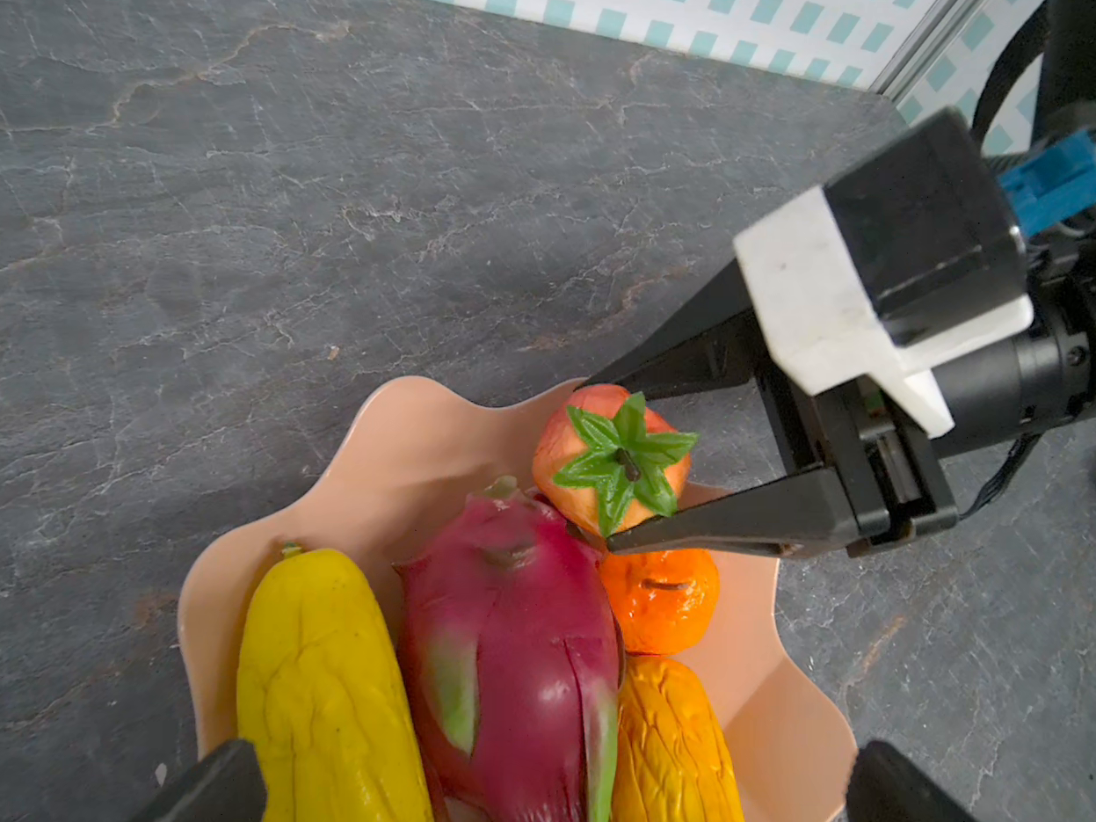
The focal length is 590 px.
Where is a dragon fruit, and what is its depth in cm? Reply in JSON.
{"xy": [508, 641], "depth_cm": 19.0}
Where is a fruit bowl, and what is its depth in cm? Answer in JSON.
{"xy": [426, 447], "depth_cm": 25.6}
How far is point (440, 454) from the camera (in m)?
0.26
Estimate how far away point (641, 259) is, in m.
0.44
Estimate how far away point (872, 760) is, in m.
0.09
